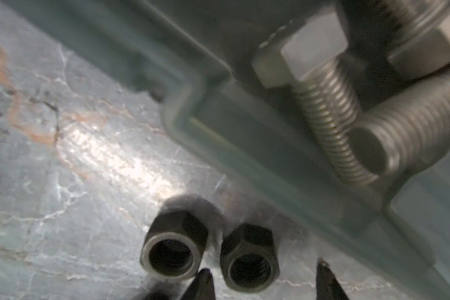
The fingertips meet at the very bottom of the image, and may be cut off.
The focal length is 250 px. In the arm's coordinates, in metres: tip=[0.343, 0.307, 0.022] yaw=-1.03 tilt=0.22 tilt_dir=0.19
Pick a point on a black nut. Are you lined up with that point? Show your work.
Black nut: pixel (250, 259)
Where the gripper would land: (271, 288)
Offset right in the image ~ -0.008 m
Offset up in the image ~ 0.006 m
Image right, in the arm's axes = (cos(yaw), sin(yaw)) = (cos(-1.03), sin(-1.03)) = (0.515, -0.857)
Image up, in the arm's axes = (-sin(yaw), cos(yaw)) = (0.857, 0.515)
Move = offset right * image right + offset up * image up = -0.008 * (0.515, -0.857) + 0.006 * (0.857, 0.515) = (0.001, 0.010) m
Goal = tip + move = (0.343, 0.307) + (0.001, 0.010) = (0.344, 0.317) m
Length of the move = sqrt(0.001**2 + 0.010**2) = 0.010 m
Lined up (within 0.02 m)? 0.010 < 0.02, so yes
